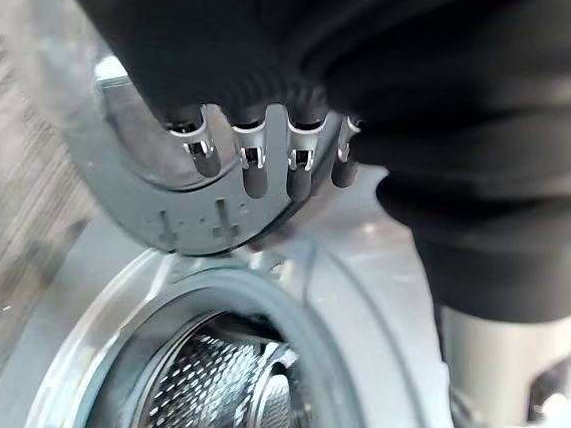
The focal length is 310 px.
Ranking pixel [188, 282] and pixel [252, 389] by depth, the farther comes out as pixel [252, 389].
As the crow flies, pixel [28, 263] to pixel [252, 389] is 0.499 meters.
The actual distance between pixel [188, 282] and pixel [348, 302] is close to 0.199 meters.
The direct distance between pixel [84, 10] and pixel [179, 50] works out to 0.019 meters.
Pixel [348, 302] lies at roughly 0.234 meters from the camera.
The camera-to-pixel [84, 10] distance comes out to 0.065 meters.
